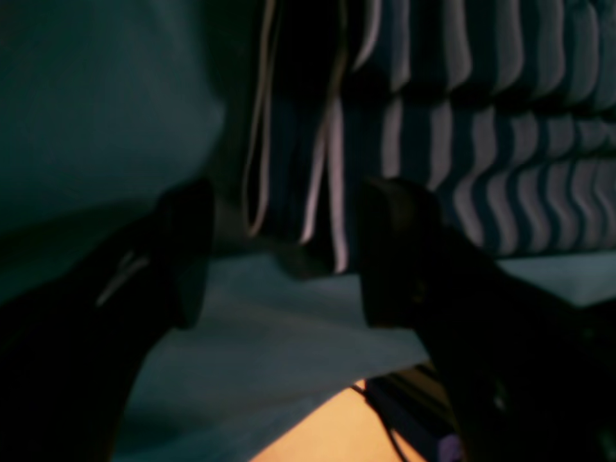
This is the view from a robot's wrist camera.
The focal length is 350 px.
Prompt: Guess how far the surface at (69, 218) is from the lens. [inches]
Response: 3.9 inches

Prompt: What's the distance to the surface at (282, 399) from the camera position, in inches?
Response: 5.9 inches

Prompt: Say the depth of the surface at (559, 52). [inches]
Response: 7.3 inches

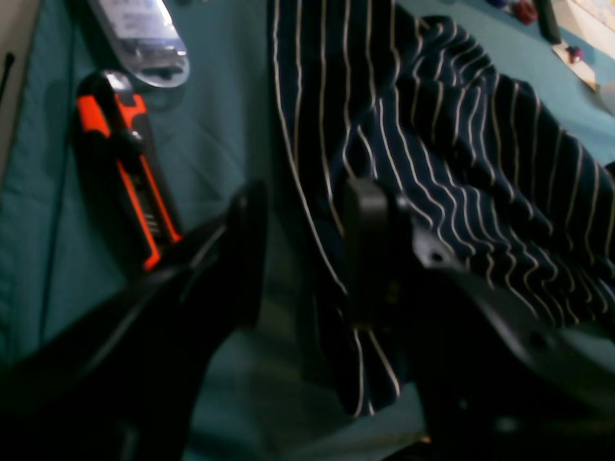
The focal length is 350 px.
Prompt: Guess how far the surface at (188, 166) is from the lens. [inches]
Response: 10.3 inches

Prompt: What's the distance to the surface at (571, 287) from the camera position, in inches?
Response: 15.0 inches

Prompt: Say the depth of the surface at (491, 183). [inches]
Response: 15.3 inches

